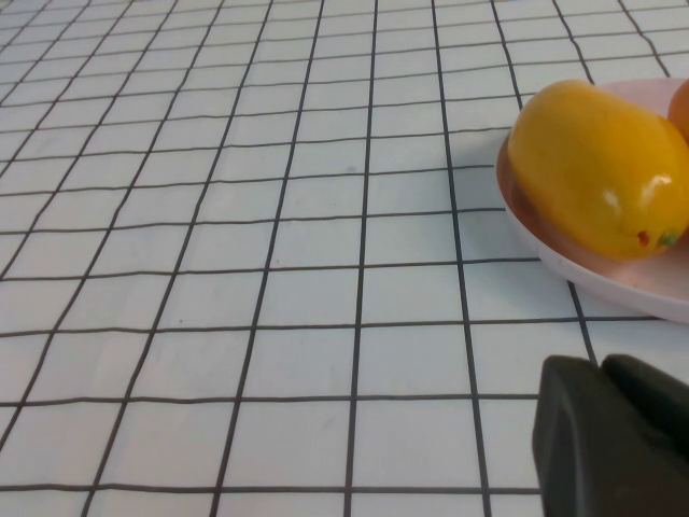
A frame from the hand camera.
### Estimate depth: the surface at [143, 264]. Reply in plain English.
From the viewpoint of this photo, the surface at [143, 264] is 35.0cm away.

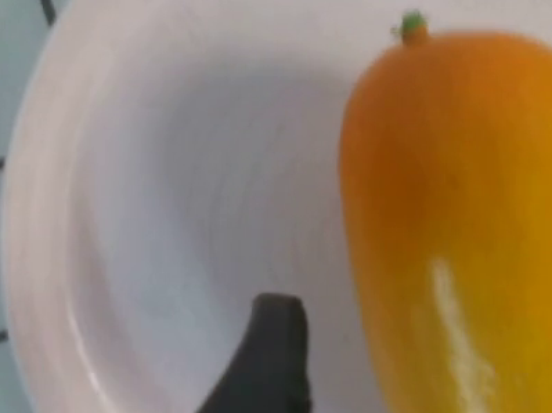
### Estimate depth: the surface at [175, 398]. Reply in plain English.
From the viewpoint of this photo, the surface at [175, 398] is 21.1cm away.

